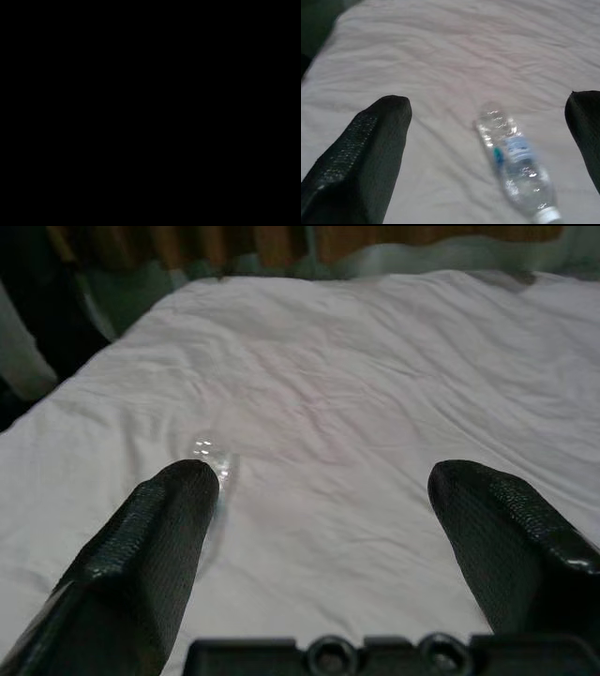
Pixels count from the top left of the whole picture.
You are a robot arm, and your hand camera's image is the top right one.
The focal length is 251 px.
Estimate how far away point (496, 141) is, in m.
0.39
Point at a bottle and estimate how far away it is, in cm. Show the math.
Pixel: (517, 173)
Opposite edges: (499, 180), (535, 158)
Size in pixels = √((535 − 499)² + (180 − 158)²) = 42 px
Real size ≈ 6.2 cm
Distance = focal length × real size / size in pixels = 251 × 6.2 / 42 = 37.1 cm
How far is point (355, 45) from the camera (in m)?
0.66
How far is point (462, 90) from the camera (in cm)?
51.2
